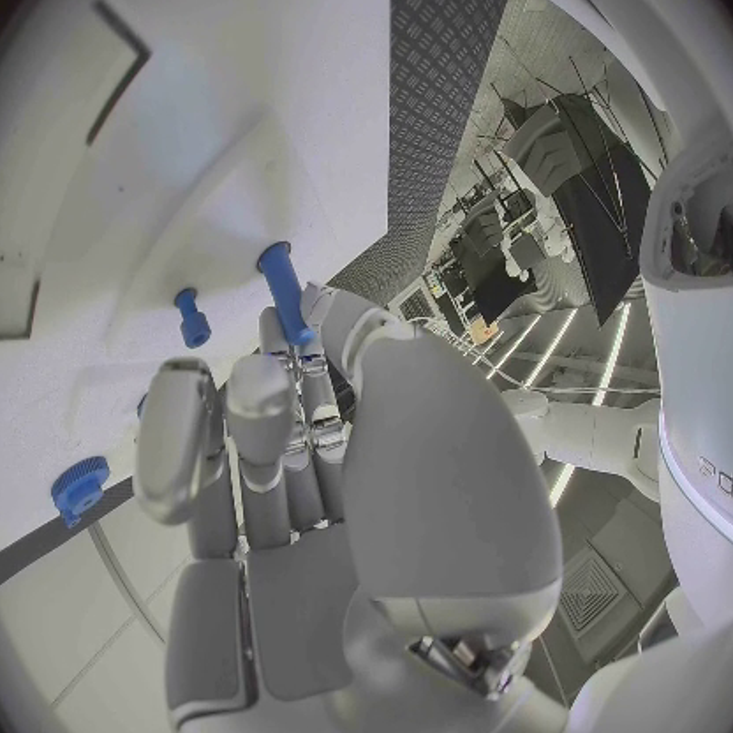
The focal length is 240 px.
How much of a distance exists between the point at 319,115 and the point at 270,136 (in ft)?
0.070

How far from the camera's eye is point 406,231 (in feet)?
0.836

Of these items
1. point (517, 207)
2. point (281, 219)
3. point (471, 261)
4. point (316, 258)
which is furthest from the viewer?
point (471, 261)

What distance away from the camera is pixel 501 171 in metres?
1.833

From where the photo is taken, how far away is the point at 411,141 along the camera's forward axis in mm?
123

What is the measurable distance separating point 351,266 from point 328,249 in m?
0.073

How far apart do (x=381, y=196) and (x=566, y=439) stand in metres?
0.416

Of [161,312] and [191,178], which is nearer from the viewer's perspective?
[191,178]

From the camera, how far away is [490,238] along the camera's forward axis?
1795 mm

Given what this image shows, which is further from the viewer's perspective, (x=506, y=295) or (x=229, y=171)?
(x=506, y=295)

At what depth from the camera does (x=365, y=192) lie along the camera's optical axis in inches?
5.57

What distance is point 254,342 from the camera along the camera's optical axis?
210 mm

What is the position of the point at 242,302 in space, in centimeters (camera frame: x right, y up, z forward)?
(-7.9, 3.3, 13.9)

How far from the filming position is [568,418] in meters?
0.323

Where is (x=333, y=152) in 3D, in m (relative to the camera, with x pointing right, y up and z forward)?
(-0.016, 0.082, 0.096)

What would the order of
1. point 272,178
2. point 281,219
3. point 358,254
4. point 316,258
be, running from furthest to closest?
point 358,254
point 316,258
point 281,219
point 272,178

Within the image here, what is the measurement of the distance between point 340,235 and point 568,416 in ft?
1.412

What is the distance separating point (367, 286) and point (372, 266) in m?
0.053

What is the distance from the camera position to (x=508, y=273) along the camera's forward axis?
2.655m

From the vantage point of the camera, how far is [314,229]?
137 millimetres

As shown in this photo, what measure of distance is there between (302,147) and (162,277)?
0.236ft

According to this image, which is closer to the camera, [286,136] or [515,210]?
[286,136]

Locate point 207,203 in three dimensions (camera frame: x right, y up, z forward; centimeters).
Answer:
(-5.8, 4.8, 6.8)
